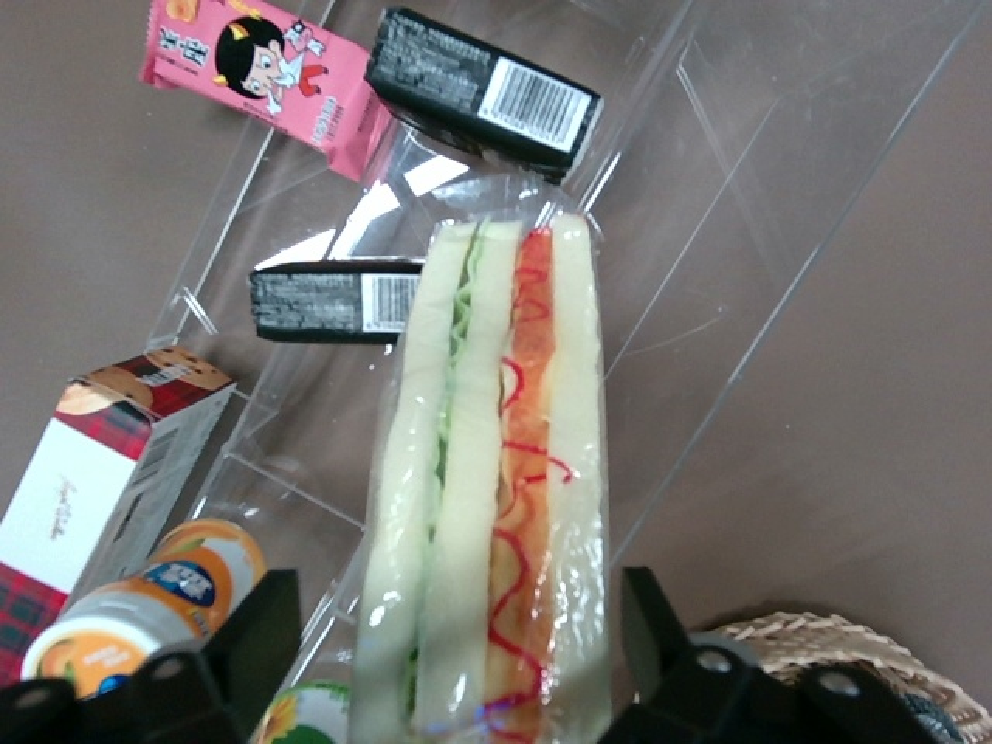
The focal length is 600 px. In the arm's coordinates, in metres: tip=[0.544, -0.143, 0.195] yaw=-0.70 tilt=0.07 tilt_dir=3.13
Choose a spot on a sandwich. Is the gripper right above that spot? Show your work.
Sandwich: pixel (489, 496)
Going straight down, the gripper lands at: (465, 578)
Offset right in the image ≈ 0.009 m
Offset up in the image ≈ 0.030 m
Image right, in the arm's axes = (cos(yaw), sin(yaw)) = (cos(-0.70), sin(-0.70)) = (0.765, -0.644)
Image up, in the arm's axes = (-sin(yaw), cos(yaw)) = (0.644, 0.765)
Move = offset right · image right + offset up · image up = 0.009 · (0.765, -0.644) + 0.030 · (0.644, 0.765) = (0.026, 0.017) m
Goal = tip + move = (0.544, -0.143) + (0.026, 0.017) = (0.570, -0.126) m
Distance to move = √(0.026² + 0.017²) = 0.031 m
Lined up (within 0.02 m)? 0.031 ≥ 0.02, so no
